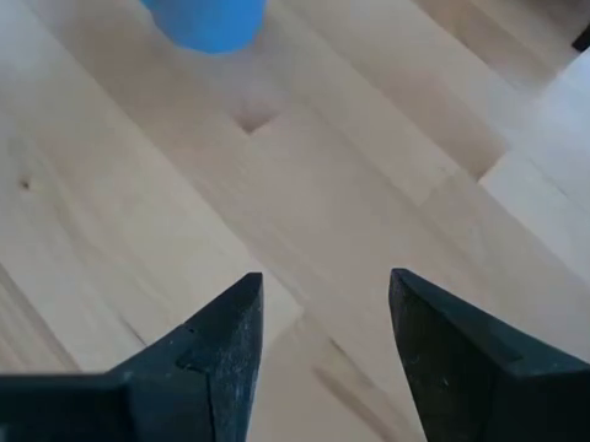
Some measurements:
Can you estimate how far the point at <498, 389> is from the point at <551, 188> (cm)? 25.4 cm
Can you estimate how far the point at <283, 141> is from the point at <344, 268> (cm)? 8.4 cm
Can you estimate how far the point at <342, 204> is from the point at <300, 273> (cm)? 4.9 cm
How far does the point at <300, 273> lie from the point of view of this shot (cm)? 21.0 cm
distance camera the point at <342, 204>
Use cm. 23.1 cm
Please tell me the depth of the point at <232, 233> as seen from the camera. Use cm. 21.1 cm
